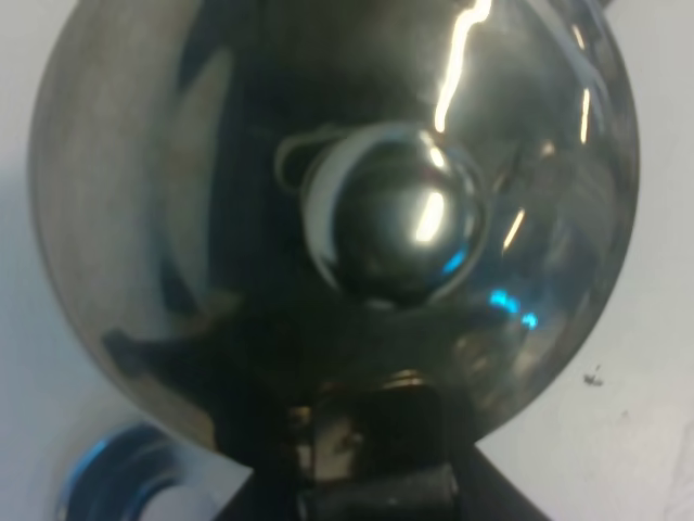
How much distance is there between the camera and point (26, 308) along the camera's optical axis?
289mm

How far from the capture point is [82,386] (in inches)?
11.18

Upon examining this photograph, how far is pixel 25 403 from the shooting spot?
0.286 metres

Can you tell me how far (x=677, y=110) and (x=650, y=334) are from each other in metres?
0.094

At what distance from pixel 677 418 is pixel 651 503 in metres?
0.035

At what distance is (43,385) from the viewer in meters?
0.286

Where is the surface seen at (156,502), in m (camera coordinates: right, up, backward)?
(-0.078, -0.101, -0.274)

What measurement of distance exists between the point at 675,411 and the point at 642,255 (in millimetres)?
64

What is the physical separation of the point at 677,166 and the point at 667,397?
94 mm

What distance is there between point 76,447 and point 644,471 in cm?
23.3

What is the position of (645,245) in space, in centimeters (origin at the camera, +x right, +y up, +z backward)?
(12.3, 0.5, -27.3)

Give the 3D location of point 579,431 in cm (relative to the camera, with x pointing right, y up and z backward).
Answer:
(9.4, -7.0, -26.8)

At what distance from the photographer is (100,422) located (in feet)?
0.925

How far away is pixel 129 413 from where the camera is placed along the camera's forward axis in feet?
0.924

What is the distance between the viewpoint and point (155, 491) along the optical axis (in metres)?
0.274

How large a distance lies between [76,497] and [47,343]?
6.6 cm

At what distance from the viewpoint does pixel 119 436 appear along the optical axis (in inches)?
11.02

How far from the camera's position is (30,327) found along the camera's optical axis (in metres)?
0.288
